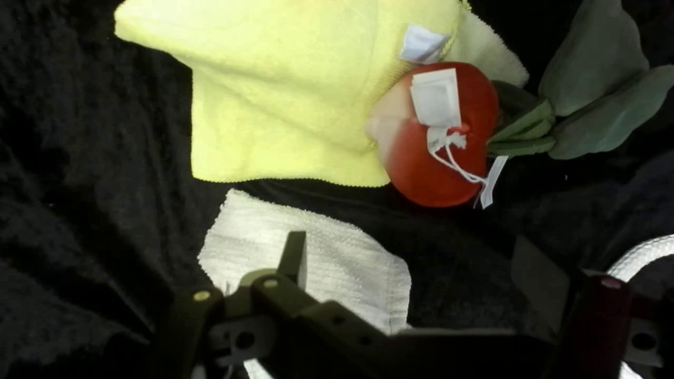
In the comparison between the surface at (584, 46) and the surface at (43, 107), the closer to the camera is the surface at (584, 46).
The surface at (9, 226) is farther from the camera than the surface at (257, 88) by 9.1 centimeters.
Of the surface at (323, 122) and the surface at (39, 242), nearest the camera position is the surface at (323, 122).
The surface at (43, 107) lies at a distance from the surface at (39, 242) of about 10.6 centimeters.
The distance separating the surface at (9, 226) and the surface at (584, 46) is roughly 42.0 centimeters.
